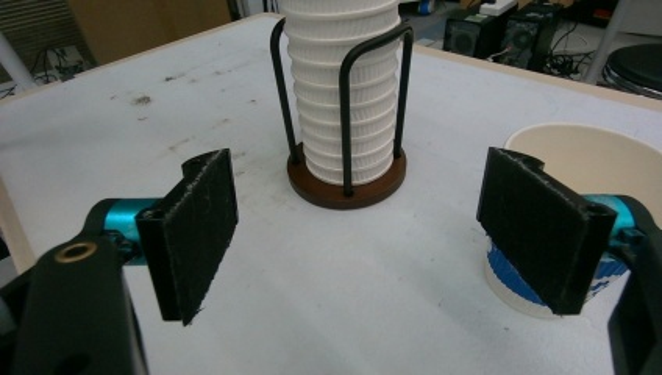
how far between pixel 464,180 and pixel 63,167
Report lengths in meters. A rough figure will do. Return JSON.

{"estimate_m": 0.40}

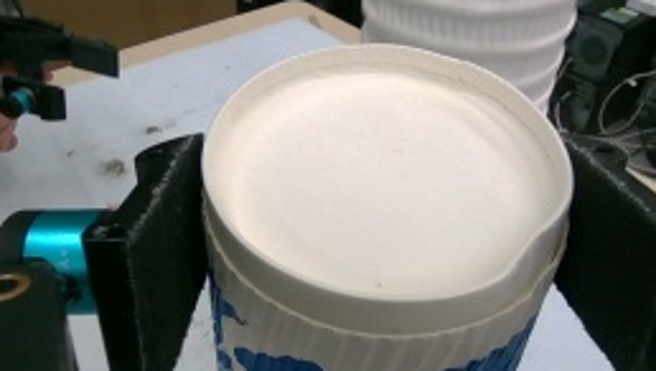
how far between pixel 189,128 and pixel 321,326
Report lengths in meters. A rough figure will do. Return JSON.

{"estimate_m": 0.51}

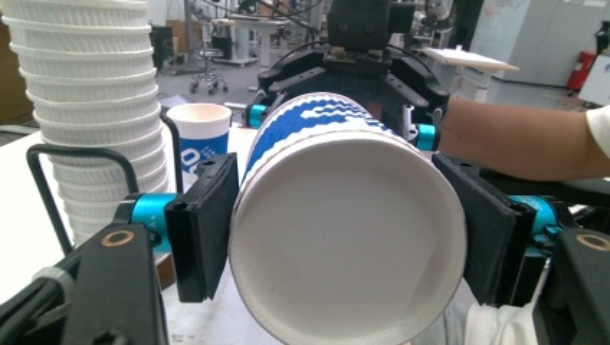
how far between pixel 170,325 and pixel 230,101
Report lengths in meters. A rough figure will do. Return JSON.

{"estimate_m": 2.97}

